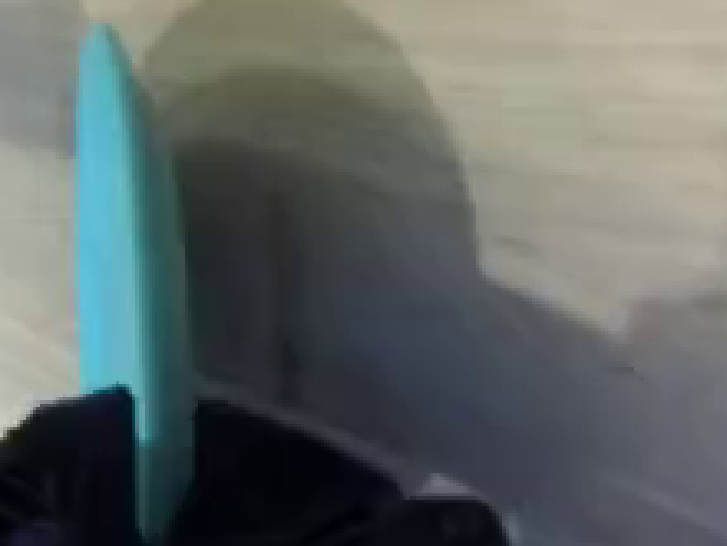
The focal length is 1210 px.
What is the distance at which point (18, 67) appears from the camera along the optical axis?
0.27 meters

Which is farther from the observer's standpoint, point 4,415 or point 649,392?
point 4,415

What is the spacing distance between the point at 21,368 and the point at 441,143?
0.15 meters

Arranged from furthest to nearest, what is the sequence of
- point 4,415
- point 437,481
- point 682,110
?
point 4,415
point 437,481
point 682,110

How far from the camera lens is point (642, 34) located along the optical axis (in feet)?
0.60

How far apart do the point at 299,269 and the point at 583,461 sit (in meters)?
0.06

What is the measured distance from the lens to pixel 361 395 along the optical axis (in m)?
0.23

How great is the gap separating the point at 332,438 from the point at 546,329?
0.183 feet

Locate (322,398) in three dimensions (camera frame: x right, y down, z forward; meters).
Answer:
(-0.008, 0.025, 0.241)

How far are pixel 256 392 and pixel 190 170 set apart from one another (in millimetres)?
48

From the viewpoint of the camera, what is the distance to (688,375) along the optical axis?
192 mm

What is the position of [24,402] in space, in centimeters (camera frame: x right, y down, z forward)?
(-8.9, 3.4, 30.8)

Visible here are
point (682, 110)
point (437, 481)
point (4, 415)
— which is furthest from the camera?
point (4, 415)

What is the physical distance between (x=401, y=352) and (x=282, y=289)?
29mm

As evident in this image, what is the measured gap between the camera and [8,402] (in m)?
0.31

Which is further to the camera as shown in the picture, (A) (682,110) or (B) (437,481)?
(B) (437,481)

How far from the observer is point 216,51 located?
0.23 meters

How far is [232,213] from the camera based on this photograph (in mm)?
242

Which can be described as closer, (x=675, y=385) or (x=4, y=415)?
(x=675, y=385)

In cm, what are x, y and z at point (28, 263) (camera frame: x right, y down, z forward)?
(-8.3, -0.3, 29.2)

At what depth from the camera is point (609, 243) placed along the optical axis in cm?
19.4

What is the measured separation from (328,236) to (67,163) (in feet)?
0.25

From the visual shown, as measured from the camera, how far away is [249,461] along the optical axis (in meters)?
0.17
